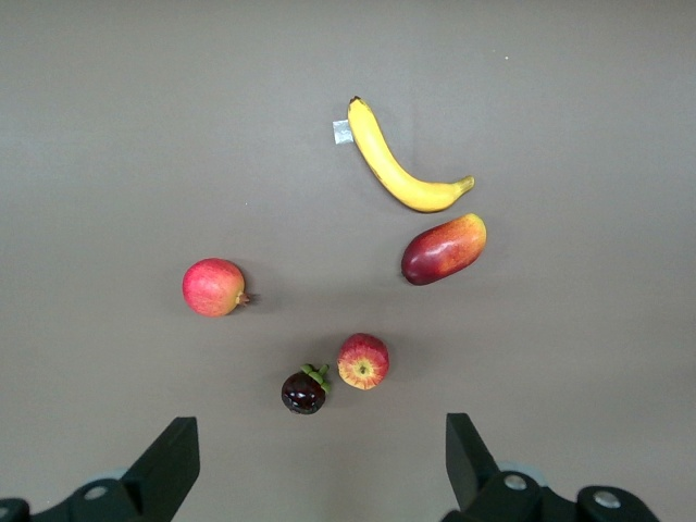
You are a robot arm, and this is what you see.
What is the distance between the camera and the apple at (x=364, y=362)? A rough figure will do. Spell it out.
fifty-five centimetres
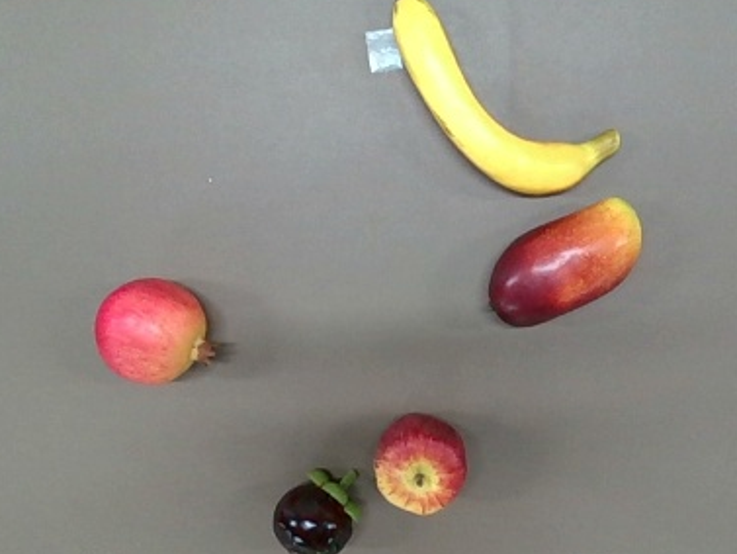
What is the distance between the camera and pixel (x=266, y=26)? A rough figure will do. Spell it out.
fifty-six centimetres
